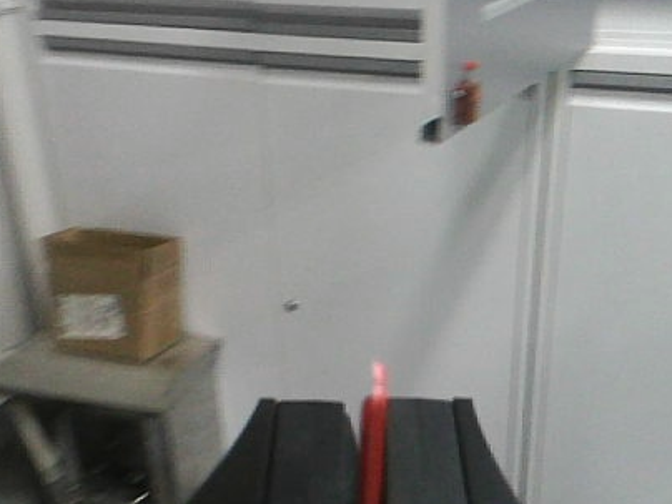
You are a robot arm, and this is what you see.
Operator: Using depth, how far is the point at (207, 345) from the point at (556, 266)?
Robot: Approximately 64.5cm
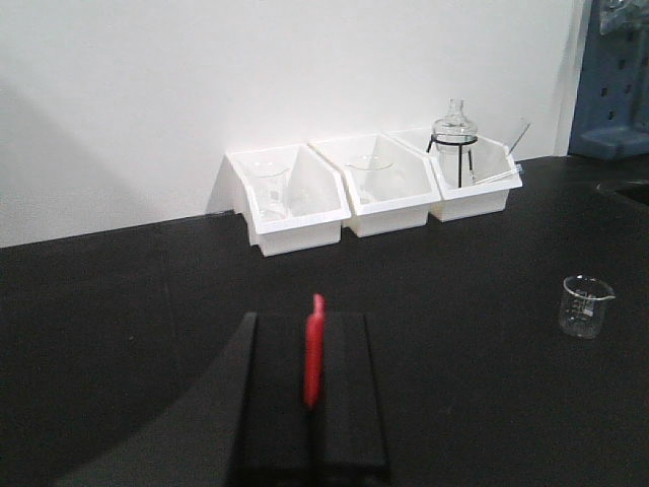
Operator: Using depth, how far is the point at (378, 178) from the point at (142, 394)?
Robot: Approximately 48.0cm
